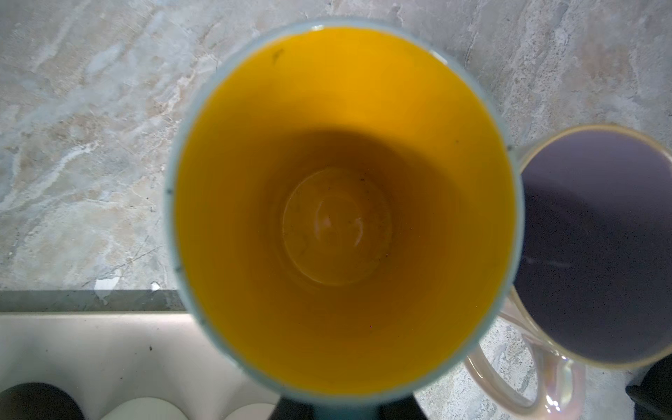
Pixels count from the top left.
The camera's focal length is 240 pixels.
Please compare the spot at pixel column 138, row 185 and the spot at pixel column 520, row 317 and say which is nearer to the camera. Answer in a sentence.
The spot at pixel column 520, row 317 is nearer the lens.
Along the viewing direction, how far away is the spot at pixel column 457, row 381? No need to be exact. Answer in a sentence.
I'd say 196 millimetres.
The spot at pixel column 179, row 65 is how far from the camera? No need to be exact. Tell me briefly.
207 millimetres.
I need to know: is the spot at pixel column 138, row 154 nearer the camera than the spot at pixel column 305, row 405 is? Write 1 for yes and 0 for no.
0
Tell me how far it is between the spot at pixel column 138, row 154 and the spot at pixel column 520, row 317. No need to be exact. Answer in a sentence.
That's roughly 277 millimetres.
How long would a straight line from the spot at pixel column 138, row 185 to the spot at pixel column 179, row 65 be? No need to be exact. Tell me briefly.
About 104 millimetres, straight-line.
